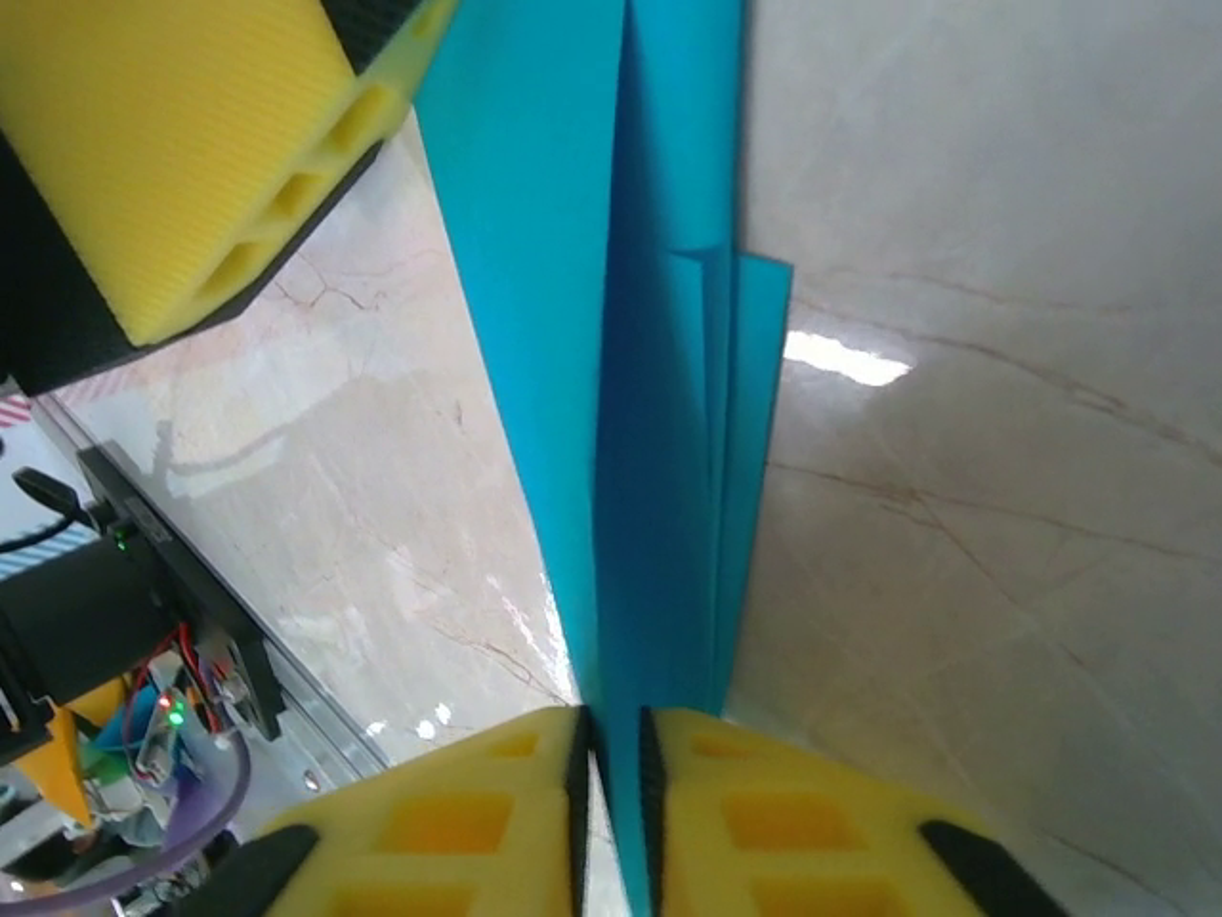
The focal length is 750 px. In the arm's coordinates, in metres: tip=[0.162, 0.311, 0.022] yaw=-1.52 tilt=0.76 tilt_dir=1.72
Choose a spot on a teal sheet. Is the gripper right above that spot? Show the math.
Teal sheet: pixel (579, 123)
Where the gripper would land: (618, 740)
Gap right in the image ≈ -0.013 m
Gap up in the image ≈ 0.069 m
Image right, in the arm's axes = (cos(yaw), sin(yaw)) = (cos(-1.52), sin(-1.52)) = (0.051, -0.999)
Image up, in the arm's axes = (-sin(yaw), cos(yaw)) = (0.999, 0.051)
Move = gap right × image right + gap up × image up = -0.013 × (0.051, -0.999) + 0.069 × (0.999, 0.051) = (0.068, 0.017) m
Target = tip + move = (0.162, 0.311) + (0.068, 0.017) = (0.230, 0.328) m
Length of the move = √(0.068² + 0.017²) = 0.070 m
Lined up (within 0.02 m)? 0.070 ≥ 0.02, so no
